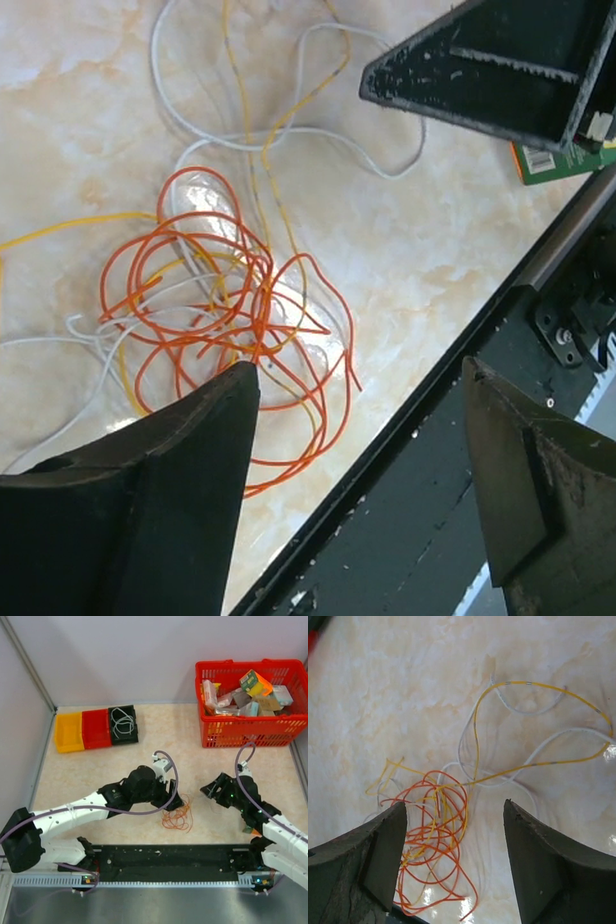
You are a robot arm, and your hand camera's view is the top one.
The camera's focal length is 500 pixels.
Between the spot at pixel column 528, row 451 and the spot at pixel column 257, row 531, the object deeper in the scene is the spot at pixel column 257, row 531.
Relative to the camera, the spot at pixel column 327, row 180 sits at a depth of 29.9cm.
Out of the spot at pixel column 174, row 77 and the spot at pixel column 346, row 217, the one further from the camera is the spot at pixel column 346, row 217.
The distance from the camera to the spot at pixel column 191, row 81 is 26.6cm.
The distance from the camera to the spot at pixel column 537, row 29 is 16.1cm.
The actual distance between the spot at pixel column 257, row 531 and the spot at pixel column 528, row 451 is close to 23.0cm.
